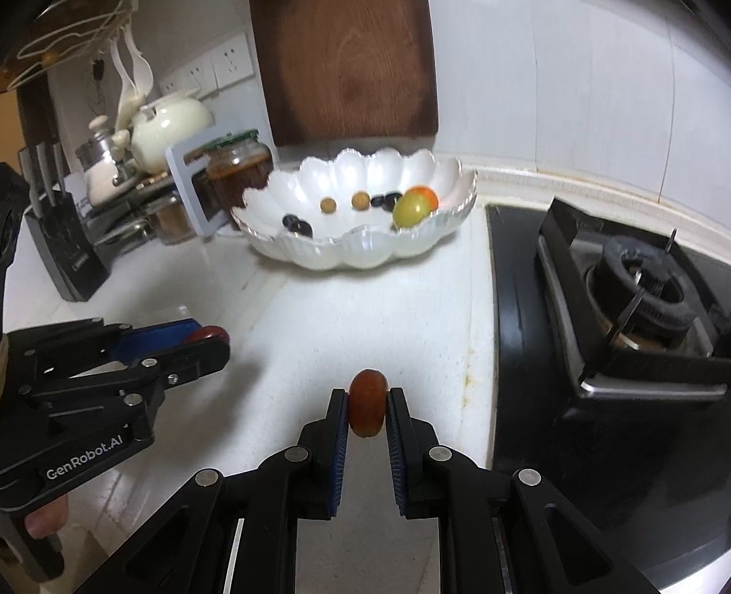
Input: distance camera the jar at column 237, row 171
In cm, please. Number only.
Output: 35.6
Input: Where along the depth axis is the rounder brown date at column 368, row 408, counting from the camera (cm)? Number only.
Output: 11.4
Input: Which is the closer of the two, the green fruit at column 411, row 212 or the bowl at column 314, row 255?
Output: bowl
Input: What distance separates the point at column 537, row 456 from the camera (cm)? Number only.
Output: 13.3
